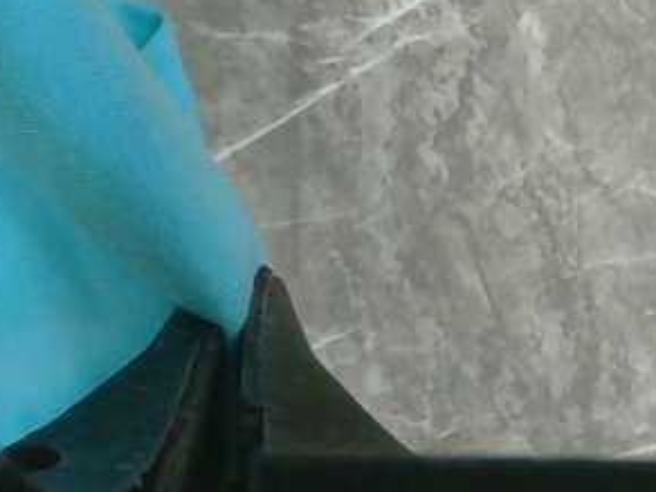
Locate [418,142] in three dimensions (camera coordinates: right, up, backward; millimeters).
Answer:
(26, 29, -251)

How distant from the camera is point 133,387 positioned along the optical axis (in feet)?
0.310

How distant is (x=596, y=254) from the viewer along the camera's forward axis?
29.4cm

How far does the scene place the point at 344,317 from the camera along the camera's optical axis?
0.843 feet

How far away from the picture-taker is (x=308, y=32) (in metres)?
0.226

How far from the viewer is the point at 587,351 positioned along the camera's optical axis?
304 mm

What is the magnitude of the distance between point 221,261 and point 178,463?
0.074m

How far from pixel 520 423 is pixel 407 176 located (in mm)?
100

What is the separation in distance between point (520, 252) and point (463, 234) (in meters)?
0.023

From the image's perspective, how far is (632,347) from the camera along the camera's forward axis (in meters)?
0.314

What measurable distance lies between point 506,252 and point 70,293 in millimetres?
144

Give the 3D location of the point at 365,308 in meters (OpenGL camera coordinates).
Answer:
(0.010, -0.018, -0.259)

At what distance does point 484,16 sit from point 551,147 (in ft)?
0.159

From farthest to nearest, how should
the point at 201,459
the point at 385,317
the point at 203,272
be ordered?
1. the point at 385,317
2. the point at 203,272
3. the point at 201,459

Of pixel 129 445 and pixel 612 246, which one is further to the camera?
pixel 612 246

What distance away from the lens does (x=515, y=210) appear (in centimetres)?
27.3

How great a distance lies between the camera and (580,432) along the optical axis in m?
0.314

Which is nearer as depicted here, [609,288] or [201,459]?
[201,459]

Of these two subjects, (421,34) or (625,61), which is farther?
(625,61)

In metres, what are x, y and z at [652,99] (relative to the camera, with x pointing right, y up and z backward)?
(0.103, 0.047, -0.285)

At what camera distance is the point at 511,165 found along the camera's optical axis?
0.877 feet

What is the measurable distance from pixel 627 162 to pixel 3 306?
0.199 meters

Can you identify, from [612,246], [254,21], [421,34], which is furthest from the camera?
[612,246]
